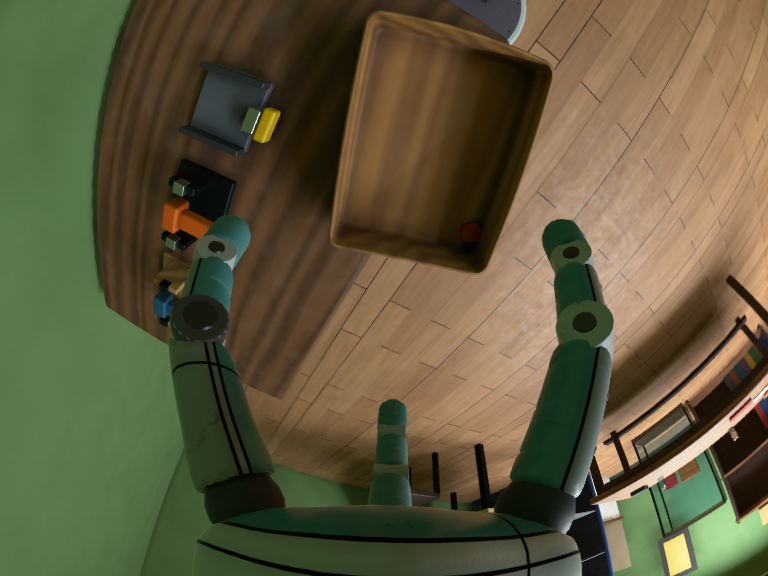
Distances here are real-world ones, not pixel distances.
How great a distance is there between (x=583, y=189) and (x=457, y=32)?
1.231 metres

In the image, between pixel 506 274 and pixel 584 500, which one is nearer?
pixel 506 274

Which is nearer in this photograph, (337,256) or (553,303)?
(337,256)

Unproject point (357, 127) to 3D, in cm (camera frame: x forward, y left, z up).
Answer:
(35.4, 3.5, 21.1)

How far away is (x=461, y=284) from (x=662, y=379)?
2624mm

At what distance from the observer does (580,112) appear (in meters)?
0.922

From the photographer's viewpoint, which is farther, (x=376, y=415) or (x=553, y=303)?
(x=376, y=415)

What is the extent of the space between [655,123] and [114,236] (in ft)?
6.759

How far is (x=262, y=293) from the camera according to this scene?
0.526 meters

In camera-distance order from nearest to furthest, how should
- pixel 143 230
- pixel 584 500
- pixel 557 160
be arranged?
1. pixel 143 230
2. pixel 557 160
3. pixel 584 500

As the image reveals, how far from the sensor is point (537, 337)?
164.0 cm

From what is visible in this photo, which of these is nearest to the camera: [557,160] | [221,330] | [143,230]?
[221,330]

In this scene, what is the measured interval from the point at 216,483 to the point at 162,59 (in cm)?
55.8

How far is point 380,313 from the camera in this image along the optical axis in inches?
62.03

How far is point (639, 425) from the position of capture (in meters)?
2.513

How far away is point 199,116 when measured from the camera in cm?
33.0

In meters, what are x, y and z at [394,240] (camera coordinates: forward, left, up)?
(0.429, -0.015, 0.069)

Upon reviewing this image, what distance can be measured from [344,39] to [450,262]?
339mm

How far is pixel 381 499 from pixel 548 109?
4.430 feet

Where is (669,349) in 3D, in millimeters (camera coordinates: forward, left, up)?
(1720, -2483, -535)

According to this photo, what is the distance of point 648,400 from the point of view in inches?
85.49

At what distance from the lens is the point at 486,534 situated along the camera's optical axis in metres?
0.028

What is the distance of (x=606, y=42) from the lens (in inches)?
27.79
